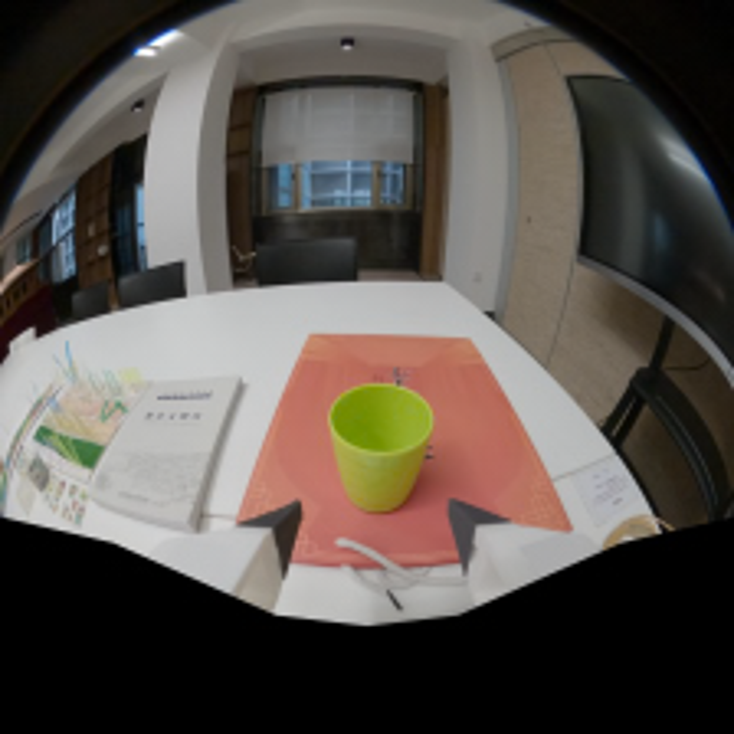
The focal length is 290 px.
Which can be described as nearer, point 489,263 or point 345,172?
point 489,263

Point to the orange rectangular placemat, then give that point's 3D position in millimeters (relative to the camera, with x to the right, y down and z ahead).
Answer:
(483, 440), at (127, 79, 289)

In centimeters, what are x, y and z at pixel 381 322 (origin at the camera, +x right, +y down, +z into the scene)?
(3.0, -9.6, 59.1)

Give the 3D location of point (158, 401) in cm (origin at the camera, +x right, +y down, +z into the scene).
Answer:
(-29.5, 4.6, 32.5)

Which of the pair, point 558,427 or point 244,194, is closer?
point 558,427

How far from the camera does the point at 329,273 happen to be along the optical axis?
1.271m

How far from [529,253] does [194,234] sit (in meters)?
2.739

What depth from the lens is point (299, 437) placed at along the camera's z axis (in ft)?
0.949

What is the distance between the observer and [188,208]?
68.62 inches

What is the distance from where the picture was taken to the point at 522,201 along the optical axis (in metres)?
1.799

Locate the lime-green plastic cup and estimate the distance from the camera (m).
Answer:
[381, 444], 0.256 m

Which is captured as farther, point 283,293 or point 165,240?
point 165,240

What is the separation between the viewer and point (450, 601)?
15.5 centimetres

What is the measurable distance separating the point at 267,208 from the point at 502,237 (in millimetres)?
3429

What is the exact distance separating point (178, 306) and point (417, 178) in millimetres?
4191

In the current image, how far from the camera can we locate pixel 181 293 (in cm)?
107.0

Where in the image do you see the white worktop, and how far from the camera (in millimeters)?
(247, 329), 561 millimeters

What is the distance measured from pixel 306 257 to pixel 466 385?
110.7 centimetres

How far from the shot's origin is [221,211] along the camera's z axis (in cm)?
226.1

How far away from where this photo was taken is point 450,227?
256.9 centimetres
